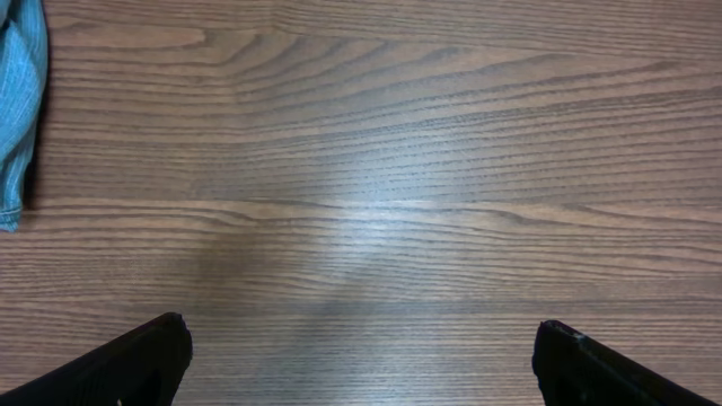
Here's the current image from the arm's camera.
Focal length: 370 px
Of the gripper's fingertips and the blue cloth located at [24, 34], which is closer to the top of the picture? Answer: the blue cloth located at [24, 34]
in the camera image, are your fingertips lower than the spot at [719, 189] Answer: yes
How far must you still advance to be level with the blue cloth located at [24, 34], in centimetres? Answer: approximately 18.1 cm
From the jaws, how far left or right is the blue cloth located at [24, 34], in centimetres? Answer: 21.2 cm left
